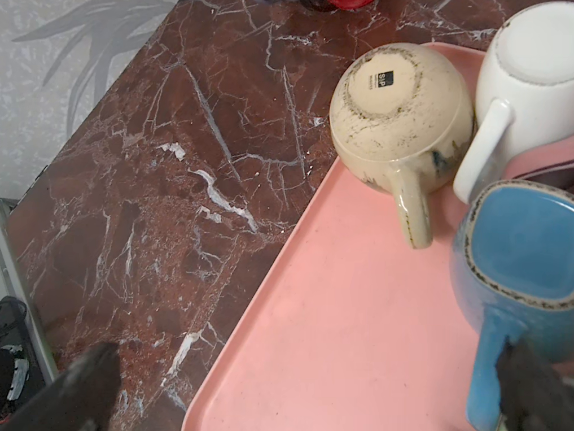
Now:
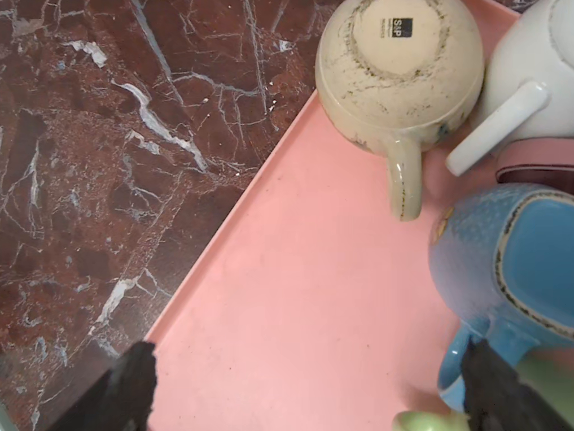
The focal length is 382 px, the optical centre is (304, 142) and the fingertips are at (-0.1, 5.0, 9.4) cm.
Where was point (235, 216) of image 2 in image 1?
[278, 267]
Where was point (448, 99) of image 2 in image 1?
[432, 128]
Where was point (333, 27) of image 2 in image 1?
[336, 90]
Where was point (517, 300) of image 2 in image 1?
[487, 277]
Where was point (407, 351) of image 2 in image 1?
[444, 389]
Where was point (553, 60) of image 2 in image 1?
[504, 78]
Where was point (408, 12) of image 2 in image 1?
[389, 66]
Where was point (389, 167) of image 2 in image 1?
[393, 196]
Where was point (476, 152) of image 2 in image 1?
[471, 174]
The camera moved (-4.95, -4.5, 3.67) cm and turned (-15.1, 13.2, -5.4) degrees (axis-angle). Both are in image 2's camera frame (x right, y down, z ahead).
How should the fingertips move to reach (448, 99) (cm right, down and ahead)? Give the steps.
Same point in image 1: (432, 128)
Lens distortion: small
Without the rotation = (432, 128) rotated by (15.1, -13.2, 5.4) degrees = (348, 35)
Parallax in x = 348 - 448 = -100 px
Pixels from centre = 348 - 304 = 44 px
Depth = (focal length * move right - pixels from centre * move ahead) / parallax = (382 * (-4.95) - 44 * 3.67) / (-100) = (-1890.9 - 161.48) / (-100) = -2052.38 / (-100) = 20.5 cm
Right of the camera ~ 7.8 cm
Down from the camera ~ -2.1 cm
From the fingertips = (right, down, depth) - fingertips = (7.8, -2.1, 20.5) - (-0.1, 5.0, 9.4) = (7.9, -7.1, 11.1) cm
Between the fingers? no
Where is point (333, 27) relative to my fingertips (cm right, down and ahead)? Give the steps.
Same point in image 1: (336, 90)
Lens distortion: small
Without the rotation = (336, 90) rotated by (15.1, -13.2, 5.4) degrees = (256, -21)
Parallax in x = 256 - 333 = -77 px
Pixels from centre = 256 - 304 = -48 px
Depth = (focal length * move right - pixels from centre * move ahead) / parallax = (382 * (-4.95) - (-48) * 3.67) / (-77) = (-1890.9 - (-176.16)) / (-77) = -1714.74 / (-77) = 22.3 cm
Right of the camera ~ 1.7 cm
Down from the camera ~ -6.2 cm
From the fingertips = (right, down, depth) - fingertips = (1.7, -6.2, 22.3) - (-0.1, 5.0, 9.4) = (1.8, -11.2, 12.9) cm
Between the fingers? no
